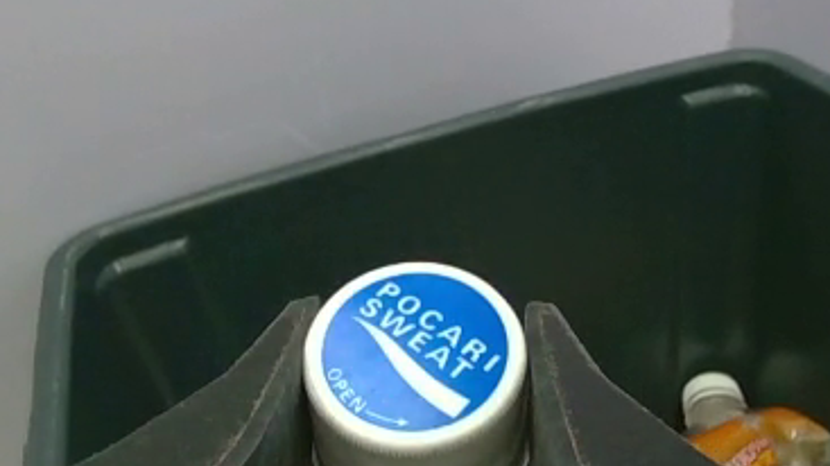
Query: The bin at (x=729, y=211) is the target. Which way does the white cap at (x=412, y=347) have to move in the image to reach it, right or left?
a) right
b) left
Result: a)
Query: Which side should the gripper move toward to increase its distance from the orange juice bottle?
a) left
b) right
Result: a)
Query: If someone dragged the white cap at (x=412, y=347) to the bin at (x=729, y=211), would that drag bring the object closer to the camera or farther from it?
a) closer
b) farther
Result: b)
Query: With the orange juice bottle as the destination, does the white cap at (x=412, y=347) travel closer to the camera or farther from the camera?
a) farther
b) closer
Result: a)
Query: In the displayed image, does the orange juice bottle lie down or up relative to the white cap at (x=412, y=347)?
a) down
b) up
Result: a)
